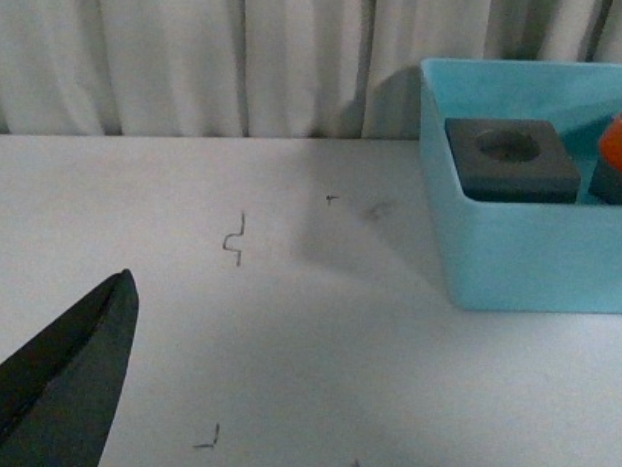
> How far past the fingertips, in the pointing direction, is the square-recess cube?
Around 333 mm.
> Where is the square-recess cube left-right relative to the gripper fingers, and how far?
145 mm to the right.
